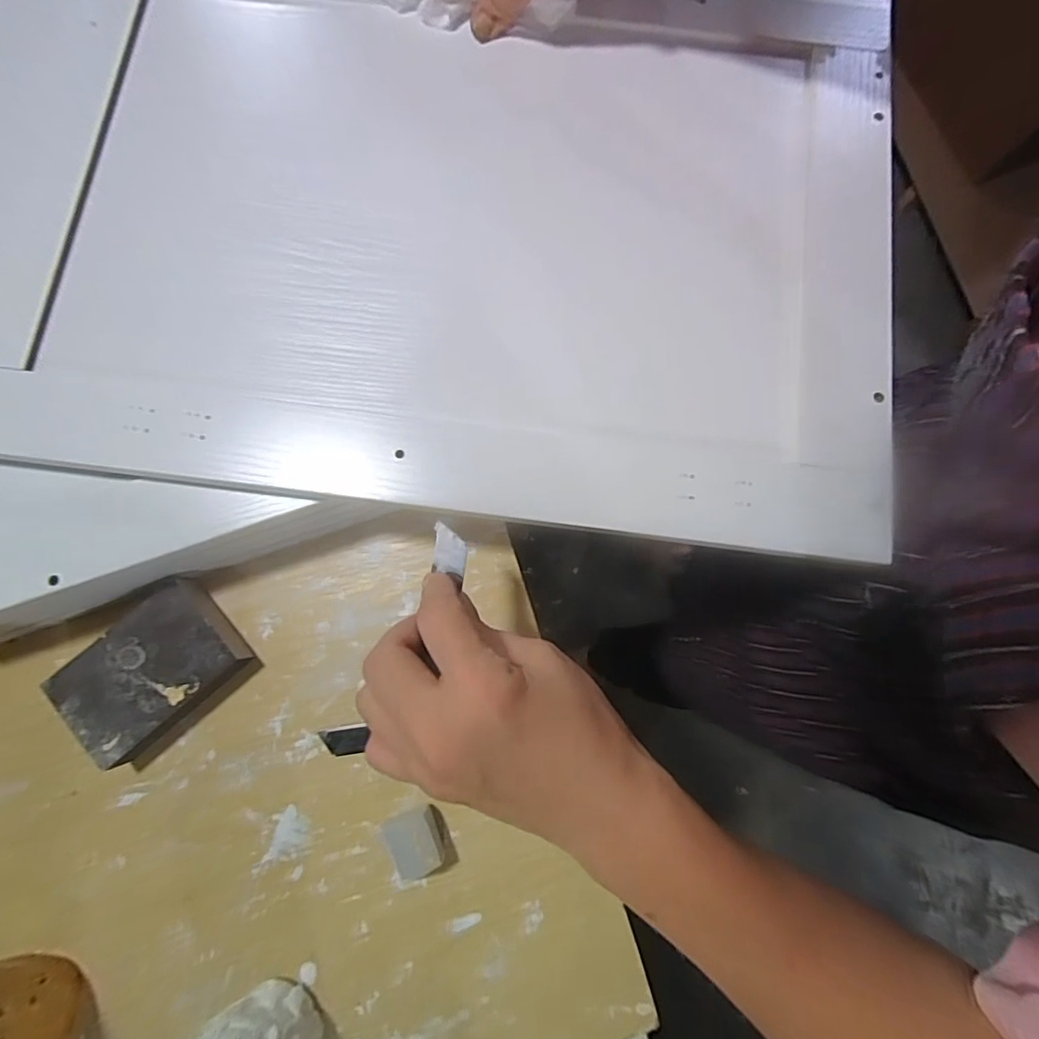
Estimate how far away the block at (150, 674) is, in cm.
32.8
